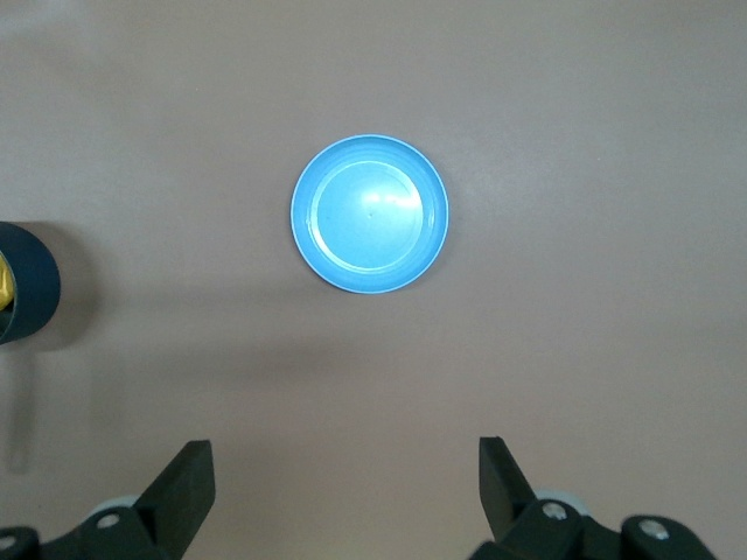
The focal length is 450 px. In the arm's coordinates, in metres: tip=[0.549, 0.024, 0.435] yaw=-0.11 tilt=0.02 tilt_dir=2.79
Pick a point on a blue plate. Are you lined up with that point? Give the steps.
Blue plate: at (369, 207)
Where the gripper would land: (372, 292)
Gap right in the picture ~ -0.002 m
Gap up in the picture ~ 0.108 m
Picture right, in the arm's axes = (cos(yaw), sin(yaw)) = (cos(-0.11), sin(-0.11)) = (0.994, -0.110)
Picture up, in the arm's axes = (-sin(yaw), cos(yaw)) = (0.110, 0.994)
Move = gap right * picture right + gap up * picture up = -0.002 * (0.994, -0.110) + 0.108 * (0.110, 0.994) = (0.010, 0.108) m
Target = tip + move = (0.549, 0.024) + (0.010, 0.108) = (0.559, 0.132) m
Length of the move = sqrt(0.010**2 + 0.108**2) = 0.108 m
Lined up (within 0.02 m)? 0.108 >= 0.02, so no
